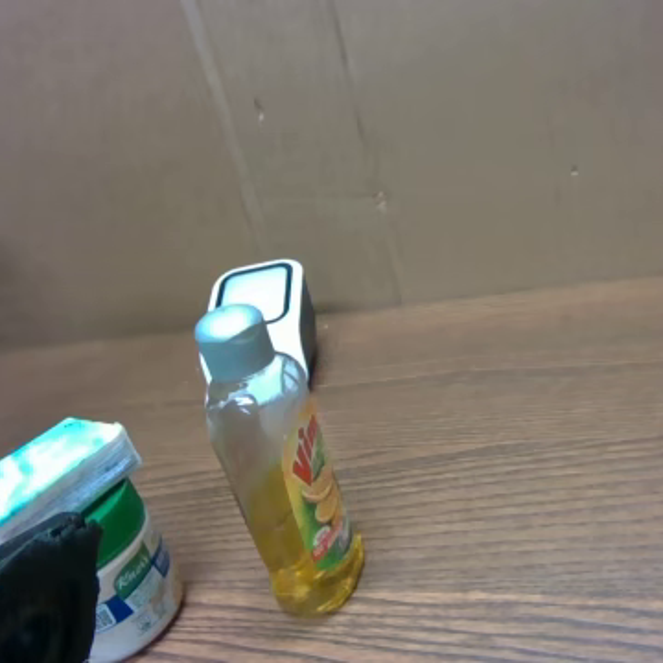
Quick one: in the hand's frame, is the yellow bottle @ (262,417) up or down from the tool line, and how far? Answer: down by 7.6 centimeters
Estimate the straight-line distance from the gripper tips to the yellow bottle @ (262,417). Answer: 18.6 centimeters
